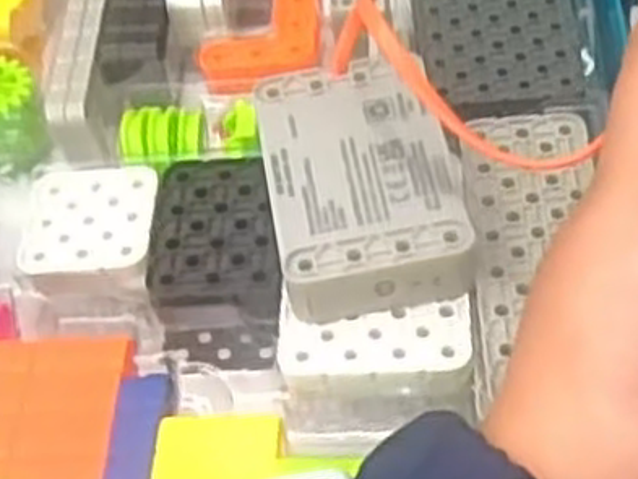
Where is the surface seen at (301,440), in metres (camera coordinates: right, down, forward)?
(-0.004, 0.051, 0.290)

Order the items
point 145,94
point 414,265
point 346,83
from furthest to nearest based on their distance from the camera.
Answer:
point 145,94
point 346,83
point 414,265

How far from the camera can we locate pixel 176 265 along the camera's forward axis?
32.4 centimetres

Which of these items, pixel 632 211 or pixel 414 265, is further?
pixel 414 265

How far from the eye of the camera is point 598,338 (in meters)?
0.218

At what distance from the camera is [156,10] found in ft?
1.291

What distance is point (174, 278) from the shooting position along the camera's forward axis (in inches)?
12.65

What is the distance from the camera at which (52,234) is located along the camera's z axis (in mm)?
338

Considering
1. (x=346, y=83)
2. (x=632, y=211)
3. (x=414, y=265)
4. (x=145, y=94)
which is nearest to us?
(x=632, y=211)

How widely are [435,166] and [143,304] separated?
0.290 feet

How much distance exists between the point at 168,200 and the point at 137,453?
0.083 metres

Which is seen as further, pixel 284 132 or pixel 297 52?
pixel 297 52

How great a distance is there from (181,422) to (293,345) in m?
0.035

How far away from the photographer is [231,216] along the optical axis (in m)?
0.333

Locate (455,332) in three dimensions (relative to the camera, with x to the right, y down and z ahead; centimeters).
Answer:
(3.6, 2.4, 30.0)

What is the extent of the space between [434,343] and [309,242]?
42 mm

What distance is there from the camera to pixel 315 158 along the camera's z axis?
31.6 cm

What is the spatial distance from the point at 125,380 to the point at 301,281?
53 millimetres

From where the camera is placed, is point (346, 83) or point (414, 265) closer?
point (414, 265)

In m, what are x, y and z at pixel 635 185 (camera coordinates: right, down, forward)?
(0.064, -0.011, 0.231)

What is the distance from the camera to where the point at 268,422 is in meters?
0.290

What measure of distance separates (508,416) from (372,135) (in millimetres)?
118

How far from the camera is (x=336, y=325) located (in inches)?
11.99
